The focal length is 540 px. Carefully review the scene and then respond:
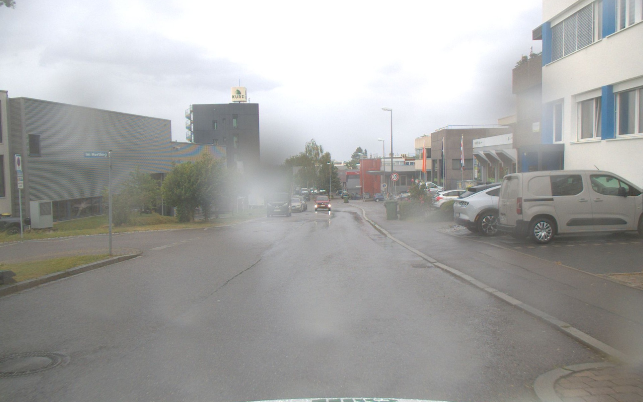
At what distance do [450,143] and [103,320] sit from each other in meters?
63.0

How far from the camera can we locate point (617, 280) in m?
8.45

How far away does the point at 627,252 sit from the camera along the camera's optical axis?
1157cm

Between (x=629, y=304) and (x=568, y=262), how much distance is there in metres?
3.63

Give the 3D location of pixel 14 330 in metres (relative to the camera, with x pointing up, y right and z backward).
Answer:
(-1.48, -3.66, -6.33)

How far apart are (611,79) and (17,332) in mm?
17955

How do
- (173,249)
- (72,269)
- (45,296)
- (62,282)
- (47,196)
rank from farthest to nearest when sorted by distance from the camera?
1. (47,196)
2. (173,249)
3. (72,269)
4. (62,282)
5. (45,296)

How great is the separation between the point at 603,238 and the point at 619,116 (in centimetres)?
572

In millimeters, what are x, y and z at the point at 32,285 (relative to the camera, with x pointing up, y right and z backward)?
(-1416, -4971, -9141)

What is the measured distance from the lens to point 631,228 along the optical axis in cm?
1373

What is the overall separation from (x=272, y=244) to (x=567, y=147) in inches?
481

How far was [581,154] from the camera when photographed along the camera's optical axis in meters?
19.9

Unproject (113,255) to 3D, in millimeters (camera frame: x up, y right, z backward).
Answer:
(-1372, -5346, -13530)

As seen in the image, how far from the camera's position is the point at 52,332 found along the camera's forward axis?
20.3 feet

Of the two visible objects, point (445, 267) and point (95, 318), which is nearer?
point (95, 318)

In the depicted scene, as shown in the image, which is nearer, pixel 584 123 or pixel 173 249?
pixel 173 249

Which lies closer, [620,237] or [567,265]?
[567,265]

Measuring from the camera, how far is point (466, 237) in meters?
16.6

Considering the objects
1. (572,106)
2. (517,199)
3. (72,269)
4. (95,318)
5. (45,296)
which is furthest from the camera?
(572,106)

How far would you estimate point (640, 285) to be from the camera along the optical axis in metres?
8.00

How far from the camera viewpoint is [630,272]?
910cm

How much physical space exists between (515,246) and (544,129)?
38.6ft

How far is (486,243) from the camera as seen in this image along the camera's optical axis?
46.9 feet
